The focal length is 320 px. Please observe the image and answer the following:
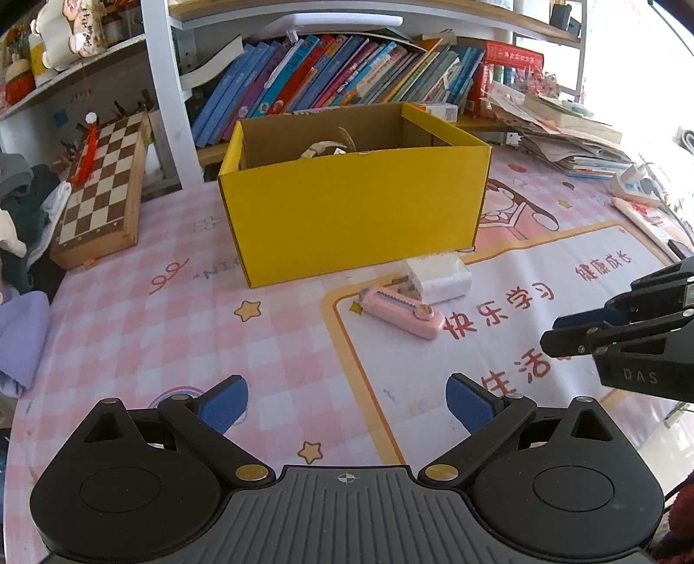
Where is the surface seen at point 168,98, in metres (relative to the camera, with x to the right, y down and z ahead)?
(-0.286, -0.321, 0.384)

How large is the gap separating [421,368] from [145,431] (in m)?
0.20

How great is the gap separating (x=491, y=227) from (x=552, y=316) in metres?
0.15

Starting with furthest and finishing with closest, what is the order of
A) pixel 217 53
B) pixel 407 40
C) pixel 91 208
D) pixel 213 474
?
pixel 407 40, pixel 217 53, pixel 91 208, pixel 213 474

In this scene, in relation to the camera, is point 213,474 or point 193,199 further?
point 193,199

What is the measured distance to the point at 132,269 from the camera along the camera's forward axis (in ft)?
1.12

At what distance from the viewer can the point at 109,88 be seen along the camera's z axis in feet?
1.63

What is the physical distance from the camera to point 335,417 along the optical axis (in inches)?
8.29

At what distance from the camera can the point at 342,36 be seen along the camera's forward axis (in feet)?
1.54

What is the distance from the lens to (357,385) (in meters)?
0.23

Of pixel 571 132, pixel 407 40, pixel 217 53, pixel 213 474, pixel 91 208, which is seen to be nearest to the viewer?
pixel 213 474

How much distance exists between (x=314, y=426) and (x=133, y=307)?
9.35 inches

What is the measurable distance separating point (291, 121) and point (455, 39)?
0.54m

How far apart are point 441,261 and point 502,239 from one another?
12.5 cm

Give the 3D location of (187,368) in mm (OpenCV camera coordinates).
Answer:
(-133, 57, 240)

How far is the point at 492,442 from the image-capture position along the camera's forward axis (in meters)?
0.07

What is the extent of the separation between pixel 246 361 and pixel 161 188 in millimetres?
501

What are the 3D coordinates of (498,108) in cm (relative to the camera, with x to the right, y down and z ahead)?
(30.8, -39.3, 53.1)

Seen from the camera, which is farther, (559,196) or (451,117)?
(451,117)

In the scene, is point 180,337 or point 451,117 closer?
point 180,337

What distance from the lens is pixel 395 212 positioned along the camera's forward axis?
0.925ft

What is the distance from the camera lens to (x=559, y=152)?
485 millimetres

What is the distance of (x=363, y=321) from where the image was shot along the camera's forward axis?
0.889 feet
